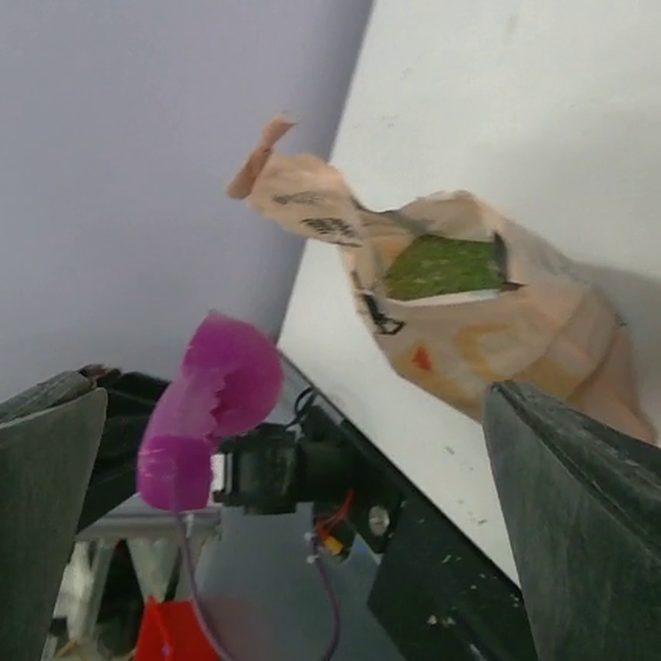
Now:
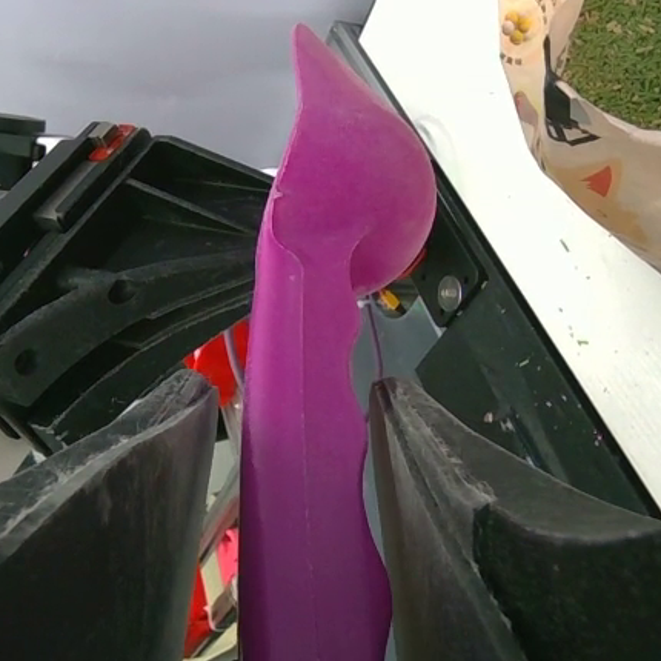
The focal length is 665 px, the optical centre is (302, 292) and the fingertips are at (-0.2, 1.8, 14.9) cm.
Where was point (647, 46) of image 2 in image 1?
[441, 287]
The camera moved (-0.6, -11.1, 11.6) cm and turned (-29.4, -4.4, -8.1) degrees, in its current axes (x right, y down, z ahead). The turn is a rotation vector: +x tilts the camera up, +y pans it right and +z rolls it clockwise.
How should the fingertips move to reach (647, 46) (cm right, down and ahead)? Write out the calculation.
Match in image 1: (441, 287)
Lens distortion: small
Without the rotation = (441, 287) rotated by (29.4, 4.4, 8.1) degrees = (547, -63)
Parallax in y = -63 - 46 = -109 px
Pixels from centre = -63 - 292 = -355 px
Depth = (focal length * move down - pixels from centre * move ahead) / parallax = (665 * (-11.1) - (-355) * 11.6) / (-109) = (-7381.5 - (-4118)) / (-109) = -3263.5 / (-109) = 29.9 cm
Right of the camera ~ 15.7 cm
Down from the camera ~ -11.1 cm
Offset = (right, down, depth) - fingertips = (15.7, -11.1, 29.9) - (-0.2, 1.8, 14.9) = (15.9, -12.9, 15.0) cm
Would closing now pinch that exact spot? no
